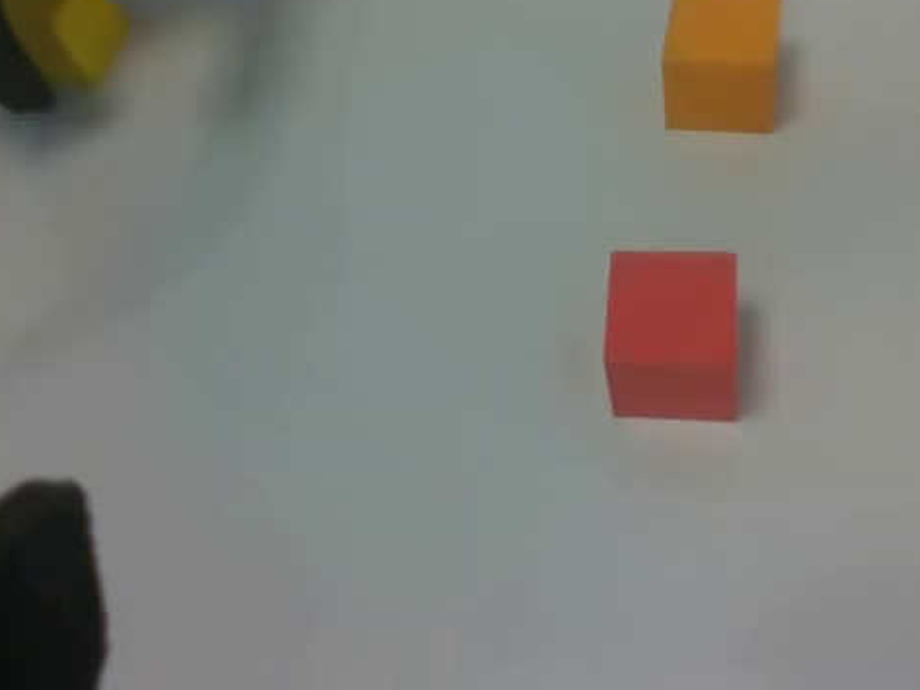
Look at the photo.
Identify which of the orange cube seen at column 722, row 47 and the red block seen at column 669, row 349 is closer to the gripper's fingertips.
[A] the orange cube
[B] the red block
B
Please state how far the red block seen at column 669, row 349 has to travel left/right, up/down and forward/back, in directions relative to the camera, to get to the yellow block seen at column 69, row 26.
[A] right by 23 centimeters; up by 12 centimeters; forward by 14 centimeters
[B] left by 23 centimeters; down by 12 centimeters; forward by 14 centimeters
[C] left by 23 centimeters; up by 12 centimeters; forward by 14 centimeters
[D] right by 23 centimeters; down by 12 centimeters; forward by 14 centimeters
C
